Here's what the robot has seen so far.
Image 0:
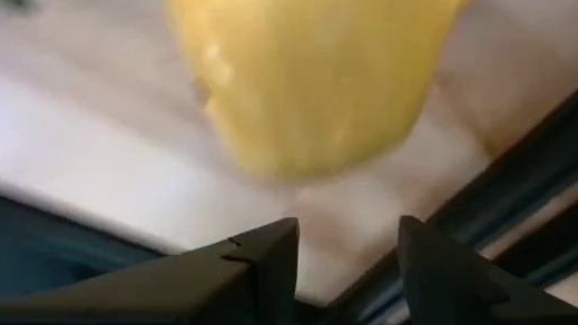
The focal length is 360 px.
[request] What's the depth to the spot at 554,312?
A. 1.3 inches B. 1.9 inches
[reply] B
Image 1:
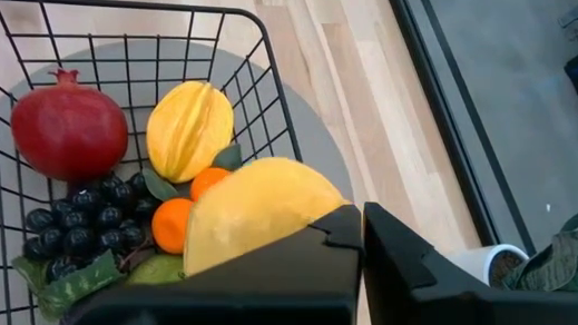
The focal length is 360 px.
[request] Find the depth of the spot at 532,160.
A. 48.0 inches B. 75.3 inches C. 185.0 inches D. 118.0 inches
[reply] B
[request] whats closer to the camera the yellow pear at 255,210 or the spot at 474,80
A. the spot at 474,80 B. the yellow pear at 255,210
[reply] B
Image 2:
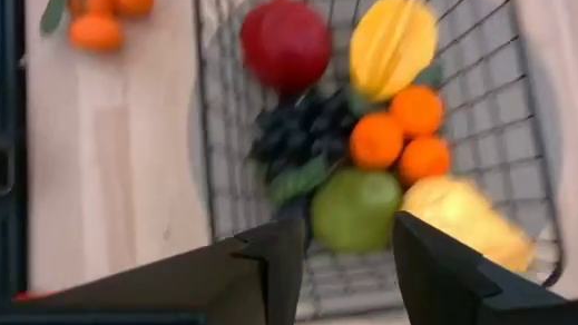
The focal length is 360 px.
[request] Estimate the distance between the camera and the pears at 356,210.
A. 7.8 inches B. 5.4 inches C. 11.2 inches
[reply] C
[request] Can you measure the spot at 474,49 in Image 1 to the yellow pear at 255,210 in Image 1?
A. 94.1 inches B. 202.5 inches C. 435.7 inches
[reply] A
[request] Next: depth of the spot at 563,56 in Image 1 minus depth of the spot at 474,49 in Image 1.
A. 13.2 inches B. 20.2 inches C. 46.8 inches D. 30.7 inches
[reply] A
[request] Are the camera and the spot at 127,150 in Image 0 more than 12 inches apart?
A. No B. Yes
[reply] A
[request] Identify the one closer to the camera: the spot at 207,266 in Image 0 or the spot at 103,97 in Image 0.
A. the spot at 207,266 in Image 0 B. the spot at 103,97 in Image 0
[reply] A
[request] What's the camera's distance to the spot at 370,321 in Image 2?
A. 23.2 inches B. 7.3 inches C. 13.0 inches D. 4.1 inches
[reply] C
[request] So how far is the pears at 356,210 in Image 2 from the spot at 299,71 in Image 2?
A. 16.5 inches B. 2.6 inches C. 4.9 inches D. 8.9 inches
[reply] C
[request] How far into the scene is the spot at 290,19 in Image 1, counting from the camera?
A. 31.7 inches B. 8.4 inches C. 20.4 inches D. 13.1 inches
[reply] C
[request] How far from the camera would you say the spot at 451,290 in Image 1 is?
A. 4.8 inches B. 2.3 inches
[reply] B
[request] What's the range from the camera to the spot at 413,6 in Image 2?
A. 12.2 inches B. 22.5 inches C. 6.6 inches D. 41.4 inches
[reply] A
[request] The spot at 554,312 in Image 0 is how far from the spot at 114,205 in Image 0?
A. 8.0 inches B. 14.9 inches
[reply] A
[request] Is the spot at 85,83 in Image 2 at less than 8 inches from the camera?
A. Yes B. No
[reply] B
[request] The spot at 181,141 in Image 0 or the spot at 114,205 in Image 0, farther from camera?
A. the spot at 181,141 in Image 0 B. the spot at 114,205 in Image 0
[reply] B
